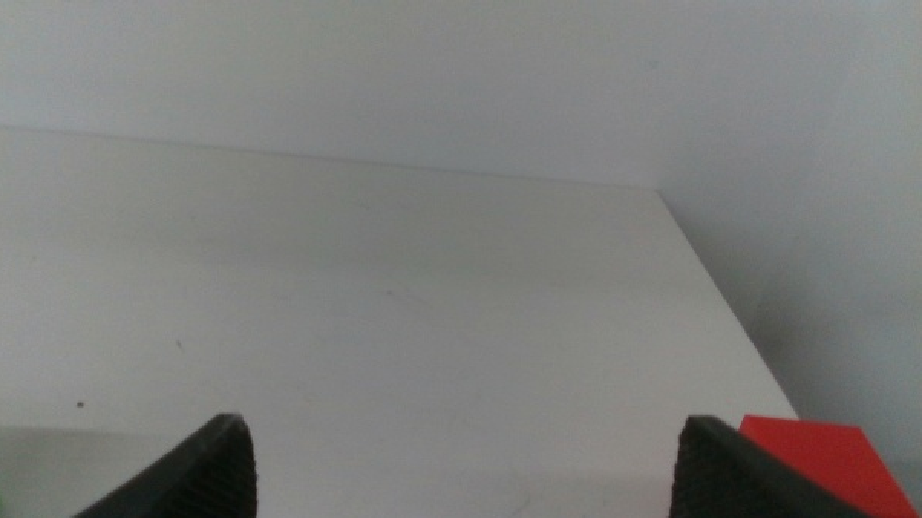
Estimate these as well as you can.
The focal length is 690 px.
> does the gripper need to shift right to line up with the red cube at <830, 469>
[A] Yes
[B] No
A
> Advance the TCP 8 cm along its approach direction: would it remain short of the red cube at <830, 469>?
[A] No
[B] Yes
B
